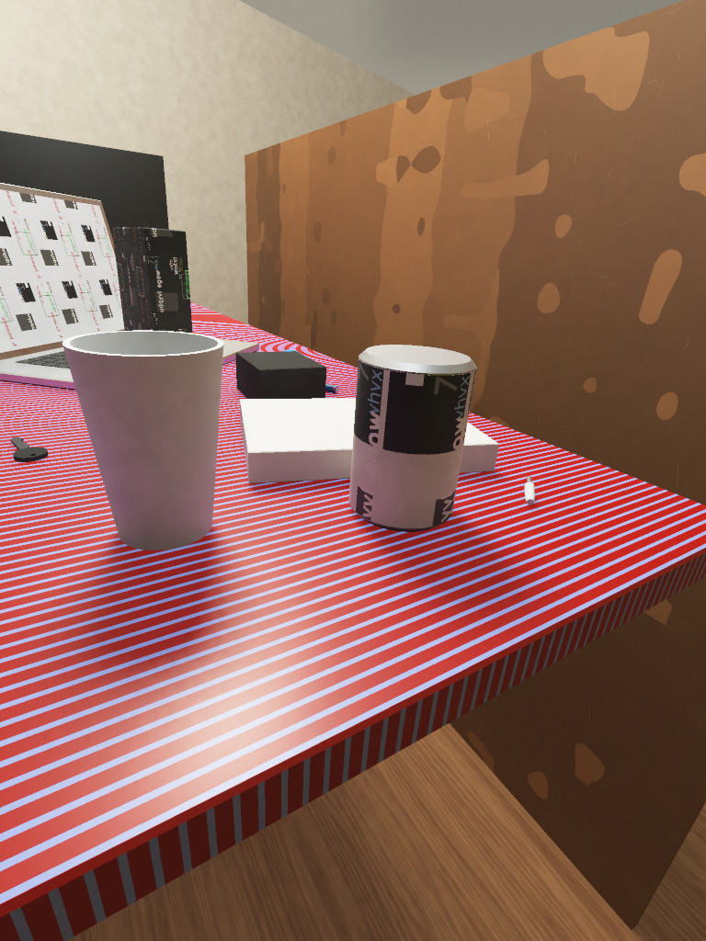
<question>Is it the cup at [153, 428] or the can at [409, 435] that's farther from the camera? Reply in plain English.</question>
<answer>Ranking the cup at [153, 428] and the can at [409, 435] by depth, the farther comes out as the can.</answer>
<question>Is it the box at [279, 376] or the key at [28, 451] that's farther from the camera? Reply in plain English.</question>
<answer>Ranking the box at [279, 376] and the key at [28, 451] by depth, the farther comes out as the box.</answer>
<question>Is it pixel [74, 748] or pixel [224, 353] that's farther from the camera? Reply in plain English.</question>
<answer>Ranking pixel [74, 748] and pixel [224, 353] by depth, the farther comes out as pixel [224, 353].</answer>
